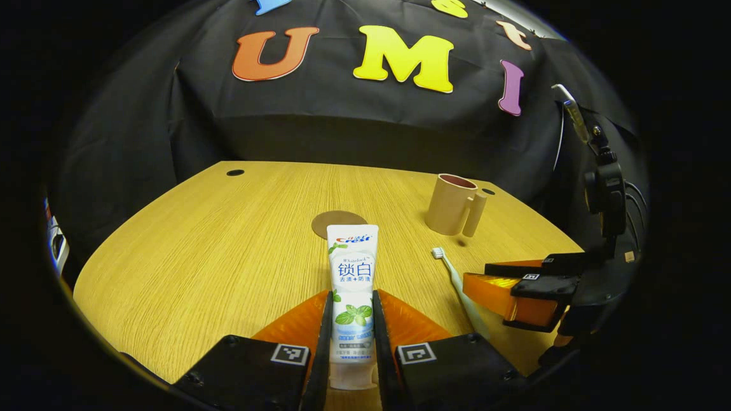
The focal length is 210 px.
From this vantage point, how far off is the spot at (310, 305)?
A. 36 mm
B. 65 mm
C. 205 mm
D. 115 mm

D

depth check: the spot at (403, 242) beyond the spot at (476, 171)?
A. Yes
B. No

B

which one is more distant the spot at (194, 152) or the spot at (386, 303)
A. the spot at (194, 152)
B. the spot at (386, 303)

A

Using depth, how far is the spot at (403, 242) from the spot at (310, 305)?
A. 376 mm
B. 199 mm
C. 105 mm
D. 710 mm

B

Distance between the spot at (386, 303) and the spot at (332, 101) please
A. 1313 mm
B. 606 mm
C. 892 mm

B

